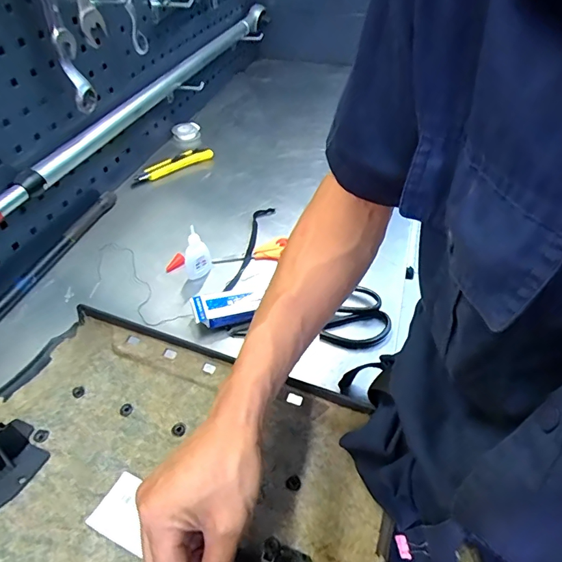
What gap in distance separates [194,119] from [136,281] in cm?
58.3

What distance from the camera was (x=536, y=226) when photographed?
19.0 cm

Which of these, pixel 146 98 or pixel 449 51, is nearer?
pixel 449 51

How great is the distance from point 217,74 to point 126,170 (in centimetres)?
45.4

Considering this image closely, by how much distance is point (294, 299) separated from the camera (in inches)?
14.31

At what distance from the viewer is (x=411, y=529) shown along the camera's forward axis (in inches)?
15.01

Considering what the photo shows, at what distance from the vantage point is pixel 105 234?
672mm

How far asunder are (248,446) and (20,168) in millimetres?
478

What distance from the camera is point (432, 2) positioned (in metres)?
0.230

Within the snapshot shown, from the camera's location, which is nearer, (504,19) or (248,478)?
(504,19)

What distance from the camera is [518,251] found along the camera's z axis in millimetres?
199

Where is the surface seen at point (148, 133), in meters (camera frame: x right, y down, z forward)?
(-0.269, -0.299, 0.868)

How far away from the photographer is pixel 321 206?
393 mm

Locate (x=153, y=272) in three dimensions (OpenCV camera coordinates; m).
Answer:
(-0.190, -0.013, 0.634)

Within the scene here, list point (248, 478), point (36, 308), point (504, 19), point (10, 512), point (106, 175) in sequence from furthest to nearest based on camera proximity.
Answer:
point (106, 175), point (36, 308), point (10, 512), point (248, 478), point (504, 19)

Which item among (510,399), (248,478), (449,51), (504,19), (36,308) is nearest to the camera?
(504,19)

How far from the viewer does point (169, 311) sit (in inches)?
22.69

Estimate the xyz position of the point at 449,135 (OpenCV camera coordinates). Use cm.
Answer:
(10.2, -8.8, 25.7)

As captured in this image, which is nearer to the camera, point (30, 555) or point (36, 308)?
point (30, 555)

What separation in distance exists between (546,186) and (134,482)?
38.9 cm

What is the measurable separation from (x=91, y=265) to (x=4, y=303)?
122mm

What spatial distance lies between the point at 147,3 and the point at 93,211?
0.395m

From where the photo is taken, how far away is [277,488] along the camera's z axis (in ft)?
1.256
